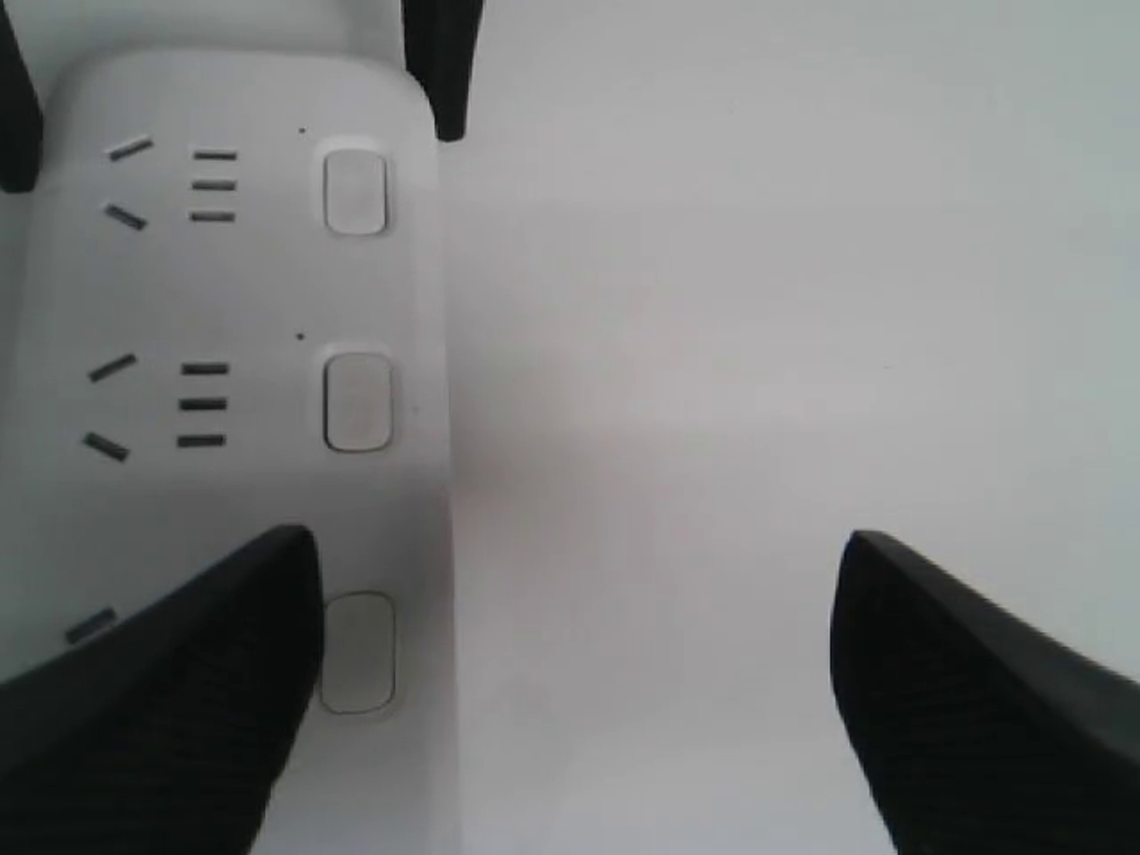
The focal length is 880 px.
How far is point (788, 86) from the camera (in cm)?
22.6
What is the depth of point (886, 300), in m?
0.21
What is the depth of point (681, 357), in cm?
19.7
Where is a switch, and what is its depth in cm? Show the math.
Position in the image: (358, 378)
Endpoints: (358, 353), (358, 451)
Size in pixels = 451 - 353 = 98 px
Actual size: about 1.8 cm
Distance from the camera = focal length * actual size / size in pixels = 880 * 1.8 / 98 = 16.2 cm
